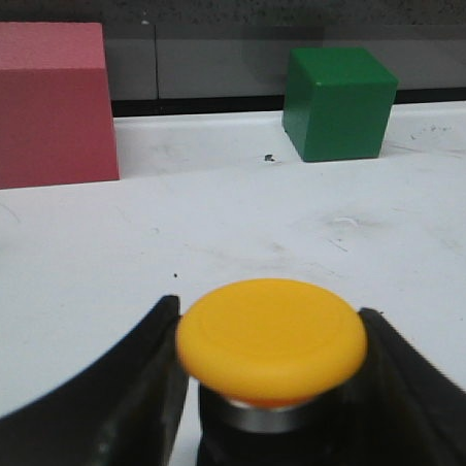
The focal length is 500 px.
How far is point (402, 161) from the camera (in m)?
0.307
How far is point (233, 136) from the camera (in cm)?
31.1
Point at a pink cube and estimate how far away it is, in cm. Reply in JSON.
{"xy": [33, 79], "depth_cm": 21.8}
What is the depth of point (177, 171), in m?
0.276
